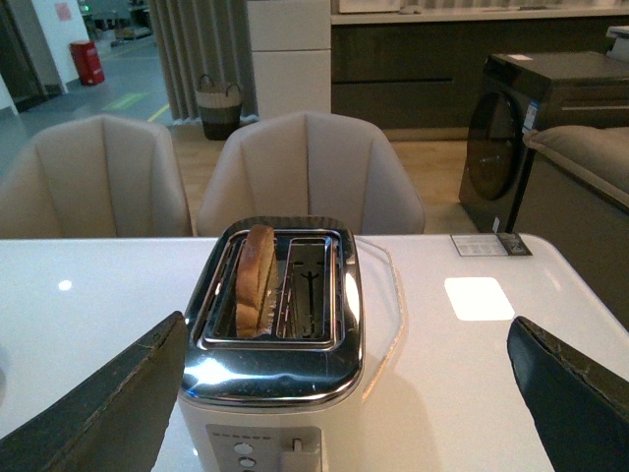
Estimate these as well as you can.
(1) The bread at <257, 272>, left of the hand or right of it?
Solution: left
(2) how far the toaster at <269, 402> from gripper fingers
(in meters) Just the number.
Solution: 0.20
